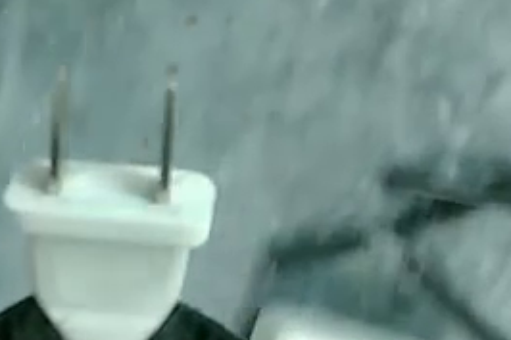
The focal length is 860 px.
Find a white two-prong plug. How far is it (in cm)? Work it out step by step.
Location: (112, 229)
Opposite edges: (25, 233), (182, 287)
Apparent span = sqrt((182 - 25)**2 + (287 - 233)**2) = 166 px
True span ~ 2.2 cm
Distance from the camera = focal length * true span / apparent span = 860 * 2.2 / 166 = 11.4 cm
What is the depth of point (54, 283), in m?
0.115
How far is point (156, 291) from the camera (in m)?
0.114
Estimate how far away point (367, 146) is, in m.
0.206
